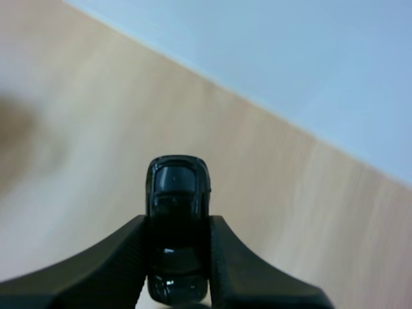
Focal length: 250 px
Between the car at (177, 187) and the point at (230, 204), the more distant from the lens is the point at (230, 204).
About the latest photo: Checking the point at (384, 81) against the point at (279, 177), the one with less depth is the point at (384, 81).
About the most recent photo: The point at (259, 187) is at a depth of 9.9 inches.
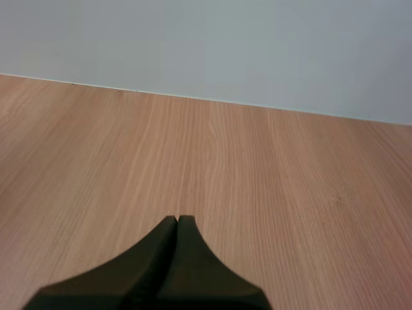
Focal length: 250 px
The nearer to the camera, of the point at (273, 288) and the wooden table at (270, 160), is the point at (273, 288).
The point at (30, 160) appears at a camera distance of 9.9 inches.
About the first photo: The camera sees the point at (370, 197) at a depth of 10.1 inches.
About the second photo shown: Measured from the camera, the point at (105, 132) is 11.6 inches away.
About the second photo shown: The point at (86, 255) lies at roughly 7.6 inches from the camera.
